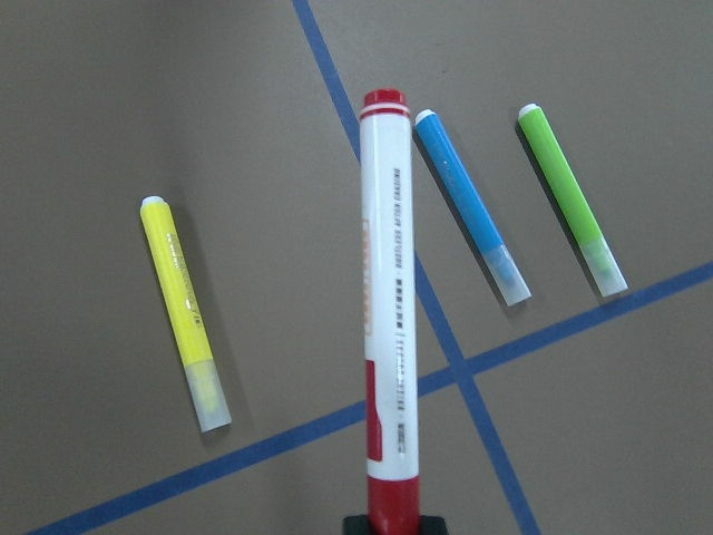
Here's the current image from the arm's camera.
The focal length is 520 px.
Estimate the distance from the camera to pixel [556, 314]. Use a full sentence.
Answer:
Seen from the camera, pixel [556, 314] lies at a depth of 0.333 meters.
From the camera's viewpoint, is pixel [656, 117] closer in than pixel [10, 245]? (yes/no)
Answer:
No.
Along the viewing direction, how far away is pixel [277, 81]? Tell me briefly.
Answer:
Looking through the camera, pixel [277, 81] is about 0.356 meters away.
Give me the depth of pixel [627, 266]. Tell me briefly.
Answer:
The range from the camera to pixel [627, 266] is 0.349 meters.
